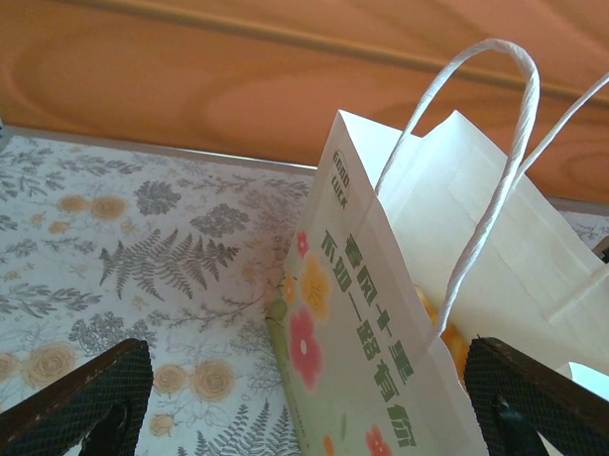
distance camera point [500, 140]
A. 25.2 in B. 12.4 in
A
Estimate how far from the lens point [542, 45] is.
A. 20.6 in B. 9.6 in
A
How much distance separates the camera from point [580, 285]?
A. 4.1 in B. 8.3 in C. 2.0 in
B
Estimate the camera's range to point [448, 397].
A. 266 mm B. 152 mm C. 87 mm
B
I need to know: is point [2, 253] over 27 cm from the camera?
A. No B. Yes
B
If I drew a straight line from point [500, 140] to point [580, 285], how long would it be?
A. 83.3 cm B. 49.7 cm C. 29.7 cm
B
